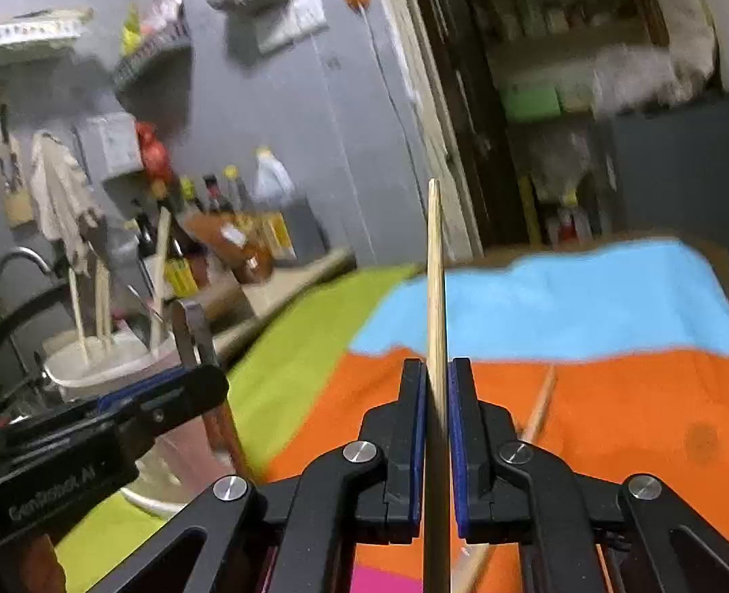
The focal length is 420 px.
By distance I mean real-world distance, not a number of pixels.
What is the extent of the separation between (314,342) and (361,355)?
0.075 meters

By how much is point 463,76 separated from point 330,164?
0.842 metres

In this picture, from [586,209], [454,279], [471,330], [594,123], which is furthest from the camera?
[586,209]

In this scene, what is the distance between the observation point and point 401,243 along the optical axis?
2.733 ft

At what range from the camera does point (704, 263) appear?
318mm

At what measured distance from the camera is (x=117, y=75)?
0.857m

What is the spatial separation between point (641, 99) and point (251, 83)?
1009mm

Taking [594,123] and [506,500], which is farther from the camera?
[594,123]

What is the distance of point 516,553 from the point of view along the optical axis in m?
0.168

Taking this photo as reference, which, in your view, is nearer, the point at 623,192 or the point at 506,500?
the point at 506,500

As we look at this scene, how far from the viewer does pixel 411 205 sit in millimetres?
790

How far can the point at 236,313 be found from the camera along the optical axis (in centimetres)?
67.9

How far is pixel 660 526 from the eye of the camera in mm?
50

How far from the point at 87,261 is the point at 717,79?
6.394 ft

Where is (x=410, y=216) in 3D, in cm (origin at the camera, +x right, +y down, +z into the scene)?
(8.9, -15.5, 80.1)

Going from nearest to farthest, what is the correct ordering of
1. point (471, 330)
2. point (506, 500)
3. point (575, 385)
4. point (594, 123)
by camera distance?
point (506, 500)
point (575, 385)
point (471, 330)
point (594, 123)

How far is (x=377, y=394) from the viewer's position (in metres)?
0.333

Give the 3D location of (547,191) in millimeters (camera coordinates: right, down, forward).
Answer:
(852, -490, 1783)

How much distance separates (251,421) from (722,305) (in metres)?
0.424

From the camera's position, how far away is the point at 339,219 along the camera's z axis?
86.8 cm

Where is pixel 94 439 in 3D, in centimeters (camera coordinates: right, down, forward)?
(-8.0, 4.2, 9.8)

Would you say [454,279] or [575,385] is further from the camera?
[454,279]

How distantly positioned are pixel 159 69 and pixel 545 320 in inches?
43.16
